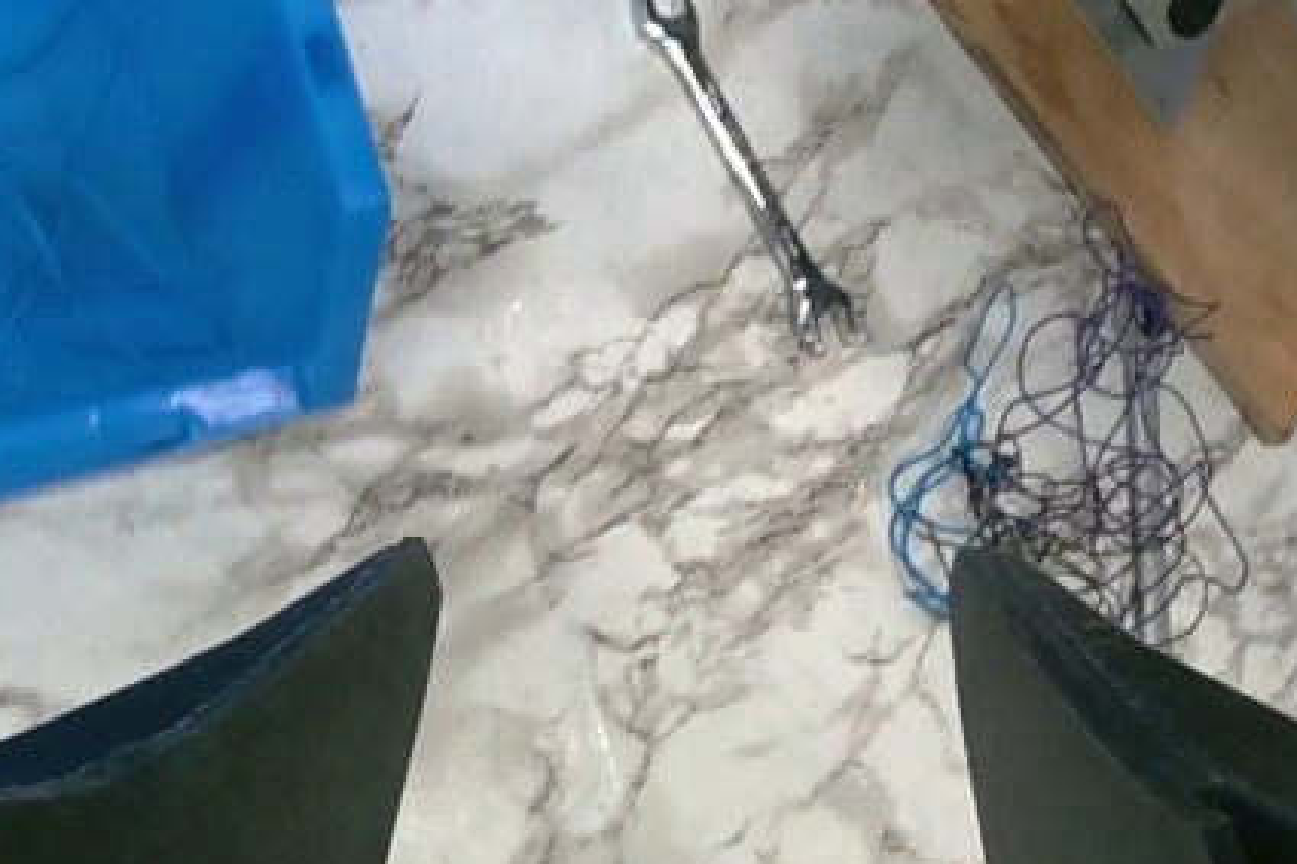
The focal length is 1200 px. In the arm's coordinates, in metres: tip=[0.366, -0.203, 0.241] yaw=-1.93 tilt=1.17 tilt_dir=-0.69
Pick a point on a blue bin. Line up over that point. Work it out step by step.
Blue bin: at (77, 193)
Going straight down, the gripper lands at: (237, 617)
Error right in the picture ≈ -0.050 m
Error up in the picture ≈ 0.106 m
Picture right, in the arm's axes = (cos(yaw), sin(yaw)) = (cos(-1.93), sin(-1.93)) = (-0.352, -0.936)
Picture up, in the arm's axes = (-sin(yaw), cos(yaw)) = (0.936, -0.352)
Move = error right × picture right + error up × picture up = -0.050 × (-0.352, -0.936) + 0.106 × (0.936, -0.352) = (0.117, 0.009) m
Target = tip + move = (0.366, -0.203) + (0.117, 0.009) = (0.483, -0.194) m
Length of the move = √(0.117² + 0.009²) = 0.117 m
Lined up before the move (within 0.02 m)? 0.117 ≥ 0.02, so no
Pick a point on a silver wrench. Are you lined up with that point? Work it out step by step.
Silver wrench: at (816, 300)
Going straight down, the gripper lands at: (237, 617)
Error right in the picture ≈ 0.198 m
Error up in the picture ≈ 0.120 m
Picture right, in the arm's axes = (cos(yaw), sin(yaw)) = (cos(-1.93), sin(-1.93)) = (-0.352, -0.936)
Picture up, in the arm's axes = (-sin(yaw), cos(yaw)) = (0.936, -0.352)
Move = error right × picture right + error up × picture up = 0.198 × (-0.352, -0.936) + 0.120 × (0.936, -0.352) = (0.043, -0.228) m
Target = tip + move = (0.366, -0.203) + (0.043, -0.228) = (0.409, -0.431) m
Length of the move = √(0.043² + (-0.228)²) = 0.232 m
Lined up (within 0.02 m)? 0.232 ≥ 0.02, so no
